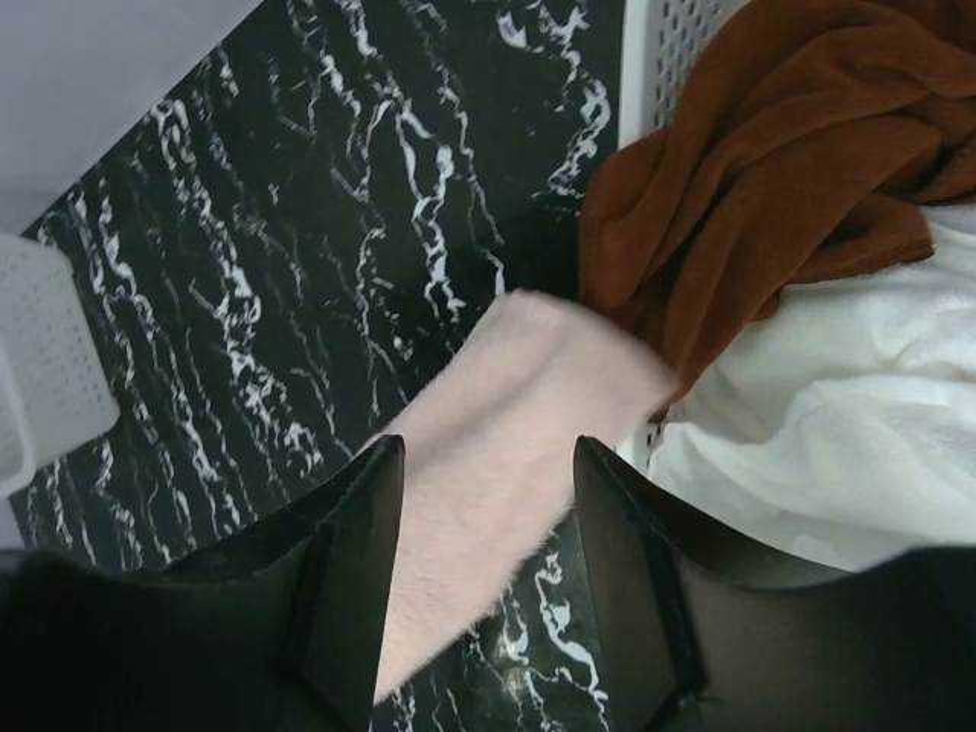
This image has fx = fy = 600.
> How far off are the gripper fingertips from the white towel located at <825, 438>?
about 19.8 centimeters
> The pale pink towel located at <543, 374> sits on which side of the fingers, left or right?
right
> I want to know how far the pale pink towel located at <543, 374> is from the camera.
about 26.5 centimeters
> How much lateral travel brings the tool tip in line with the rust-brown towel located at <825, 118>?
right 13.9 centimeters
> Quick one: depth of the rust-brown towel located at <825, 118>?
about 24.3 centimeters
